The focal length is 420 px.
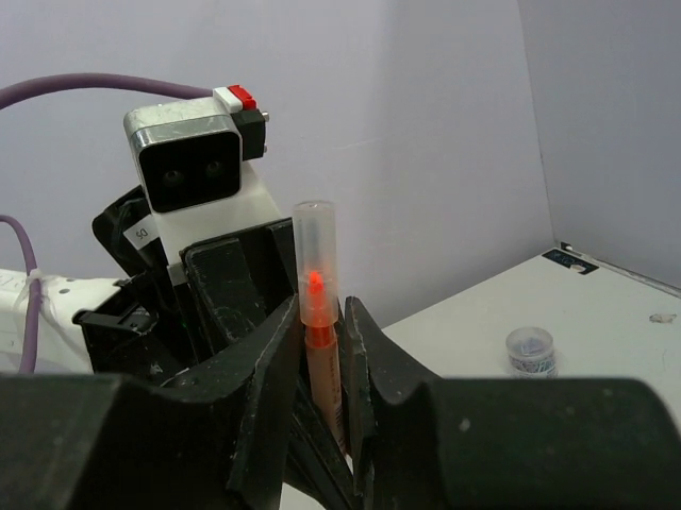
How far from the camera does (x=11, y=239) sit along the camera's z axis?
0.589m

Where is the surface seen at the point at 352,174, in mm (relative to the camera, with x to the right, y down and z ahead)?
(20, -148, 714)

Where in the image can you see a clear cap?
[315,255]

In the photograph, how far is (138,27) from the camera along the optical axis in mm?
571

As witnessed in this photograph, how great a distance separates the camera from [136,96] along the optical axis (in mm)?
596

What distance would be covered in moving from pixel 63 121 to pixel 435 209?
0.609 metres

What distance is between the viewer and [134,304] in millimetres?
295

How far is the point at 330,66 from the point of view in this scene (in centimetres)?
65.0

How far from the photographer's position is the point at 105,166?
24.31 inches

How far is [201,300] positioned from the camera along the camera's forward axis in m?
0.172

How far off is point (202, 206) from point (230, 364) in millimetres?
123

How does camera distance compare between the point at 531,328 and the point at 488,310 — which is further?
the point at 488,310

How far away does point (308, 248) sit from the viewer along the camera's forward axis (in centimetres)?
12.1

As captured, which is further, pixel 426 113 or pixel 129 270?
pixel 426 113

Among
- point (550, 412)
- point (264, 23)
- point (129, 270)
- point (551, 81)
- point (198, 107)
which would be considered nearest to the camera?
point (550, 412)

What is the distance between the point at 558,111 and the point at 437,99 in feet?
0.678

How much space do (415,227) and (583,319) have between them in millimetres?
312

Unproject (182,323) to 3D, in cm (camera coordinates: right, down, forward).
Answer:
(-10.8, 4.2, 28.2)
